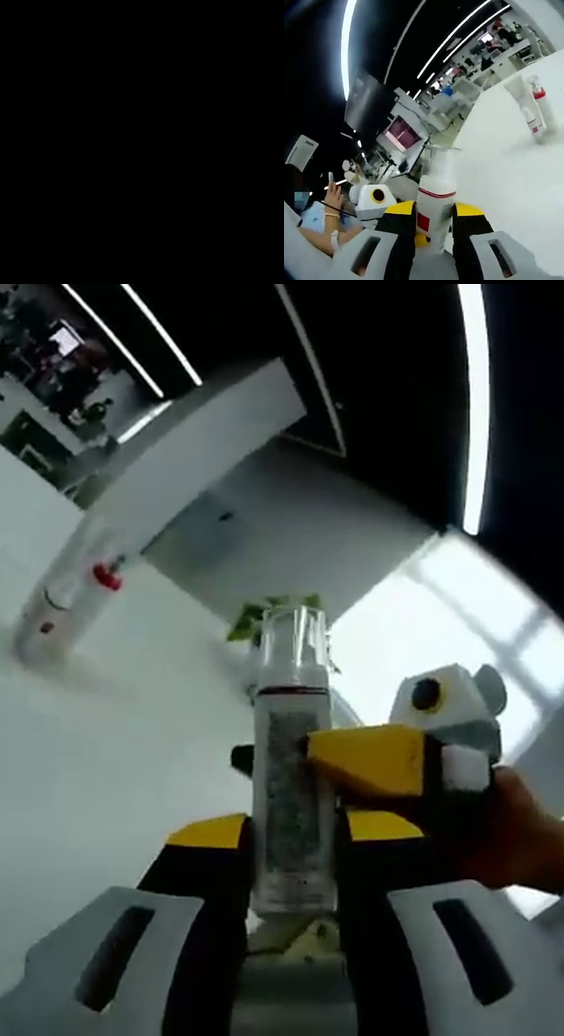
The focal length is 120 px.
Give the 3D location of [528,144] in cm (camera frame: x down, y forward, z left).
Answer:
(0.9, 27.2, -31.0)

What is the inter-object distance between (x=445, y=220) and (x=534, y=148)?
0.33 metres

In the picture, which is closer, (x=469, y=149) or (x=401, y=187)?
(x=469, y=149)

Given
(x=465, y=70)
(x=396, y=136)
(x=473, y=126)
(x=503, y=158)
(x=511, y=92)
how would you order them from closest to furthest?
(x=511, y=92) → (x=503, y=158) → (x=473, y=126) → (x=396, y=136) → (x=465, y=70)

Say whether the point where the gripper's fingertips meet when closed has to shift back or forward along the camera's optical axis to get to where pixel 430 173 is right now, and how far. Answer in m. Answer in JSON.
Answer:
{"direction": "back", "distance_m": 0.033}

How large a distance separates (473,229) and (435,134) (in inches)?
172.00

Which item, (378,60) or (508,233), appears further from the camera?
(378,60)

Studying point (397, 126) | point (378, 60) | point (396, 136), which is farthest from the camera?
point (378, 60)

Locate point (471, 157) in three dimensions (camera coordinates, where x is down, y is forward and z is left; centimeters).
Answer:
(7.4, 48.8, -20.0)

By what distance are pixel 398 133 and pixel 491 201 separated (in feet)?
2.44

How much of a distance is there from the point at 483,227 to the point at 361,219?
0.19m

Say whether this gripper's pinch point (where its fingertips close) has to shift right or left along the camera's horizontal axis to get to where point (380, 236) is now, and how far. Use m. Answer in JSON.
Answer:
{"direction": "left", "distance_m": 0.047}

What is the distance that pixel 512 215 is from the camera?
0.590ft

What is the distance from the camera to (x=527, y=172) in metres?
0.22

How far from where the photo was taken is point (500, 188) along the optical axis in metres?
0.27

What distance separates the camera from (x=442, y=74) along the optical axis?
16.040 ft

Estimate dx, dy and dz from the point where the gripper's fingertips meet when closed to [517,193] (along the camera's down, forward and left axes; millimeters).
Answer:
(63, 87, -199)

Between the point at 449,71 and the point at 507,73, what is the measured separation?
147.21 inches

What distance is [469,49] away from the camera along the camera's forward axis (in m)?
3.92

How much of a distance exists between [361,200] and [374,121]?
0.72 metres

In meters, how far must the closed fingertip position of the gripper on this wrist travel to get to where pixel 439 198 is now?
0.04

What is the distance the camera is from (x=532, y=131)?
229 mm

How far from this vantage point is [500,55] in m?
1.97

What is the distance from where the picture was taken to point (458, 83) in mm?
1763

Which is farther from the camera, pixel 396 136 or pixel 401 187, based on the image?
pixel 401 187

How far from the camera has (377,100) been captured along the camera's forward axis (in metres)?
0.67

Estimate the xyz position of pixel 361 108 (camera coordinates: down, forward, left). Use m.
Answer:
(-0.221, 0.766, 0.436)
